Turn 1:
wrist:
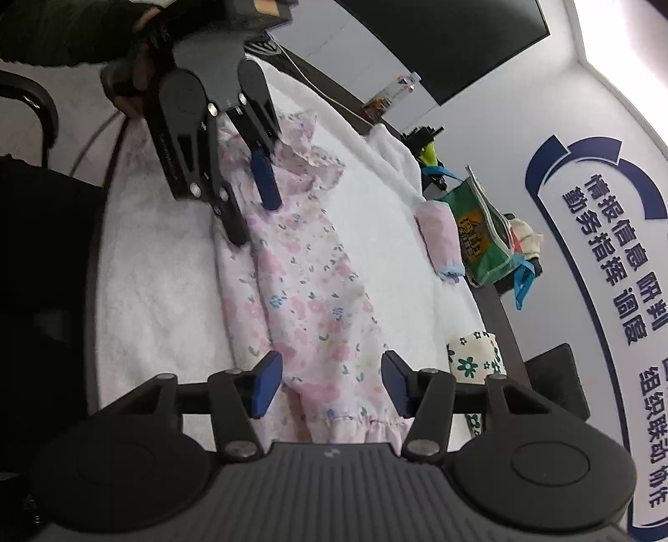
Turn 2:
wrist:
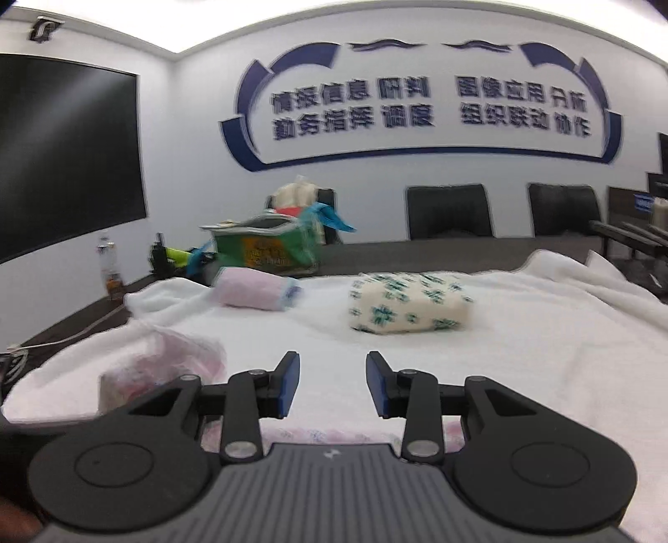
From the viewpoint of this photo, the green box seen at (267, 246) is 78 cm away.
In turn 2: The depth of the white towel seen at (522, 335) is 38 cm.
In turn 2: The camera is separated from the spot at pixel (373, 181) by 251 cm.
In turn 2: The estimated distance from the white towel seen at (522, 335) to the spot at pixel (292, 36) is 302 cm.
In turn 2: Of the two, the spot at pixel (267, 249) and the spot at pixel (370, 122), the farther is the spot at pixel (370, 122).
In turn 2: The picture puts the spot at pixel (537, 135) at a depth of 208 cm.
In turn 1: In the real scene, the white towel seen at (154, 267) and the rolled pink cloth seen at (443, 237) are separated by 53 cm, point to point.
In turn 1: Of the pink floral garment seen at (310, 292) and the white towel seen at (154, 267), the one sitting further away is the pink floral garment.
